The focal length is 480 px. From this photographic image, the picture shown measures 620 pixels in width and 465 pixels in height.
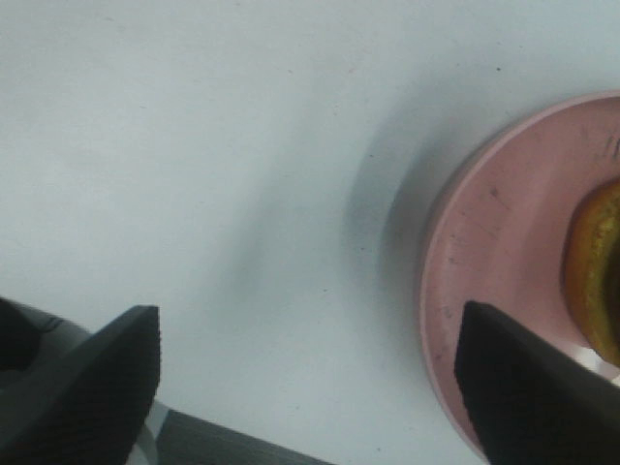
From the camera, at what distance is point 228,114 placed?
234mm

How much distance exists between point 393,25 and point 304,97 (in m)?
0.06

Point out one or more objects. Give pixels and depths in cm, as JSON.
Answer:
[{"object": "round pink plate", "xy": [484, 281], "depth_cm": 26.1}, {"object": "burger", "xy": [595, 281], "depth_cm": 24.1}]

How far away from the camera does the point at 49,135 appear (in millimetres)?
221

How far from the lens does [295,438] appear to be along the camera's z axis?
0.26 metres

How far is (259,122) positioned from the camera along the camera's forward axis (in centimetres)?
23.7

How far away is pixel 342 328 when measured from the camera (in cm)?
25.5

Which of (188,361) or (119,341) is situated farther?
(188,361)

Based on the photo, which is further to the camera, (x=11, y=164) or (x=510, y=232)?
(x=510, y=232)

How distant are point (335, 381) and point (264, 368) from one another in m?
0.04

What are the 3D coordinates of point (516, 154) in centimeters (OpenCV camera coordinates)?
(10.7, -3.1, 25.2)

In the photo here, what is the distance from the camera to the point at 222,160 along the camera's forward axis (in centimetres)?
23.6

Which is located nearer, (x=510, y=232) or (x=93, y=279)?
(x=93, y=279)

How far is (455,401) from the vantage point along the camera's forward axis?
254mm

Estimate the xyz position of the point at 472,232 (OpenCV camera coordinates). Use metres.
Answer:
(0.086, 0.010, 0.256)

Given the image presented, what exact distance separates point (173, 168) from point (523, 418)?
18.6 cm

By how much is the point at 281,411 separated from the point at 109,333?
0.576ft

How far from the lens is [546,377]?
8.4 cm
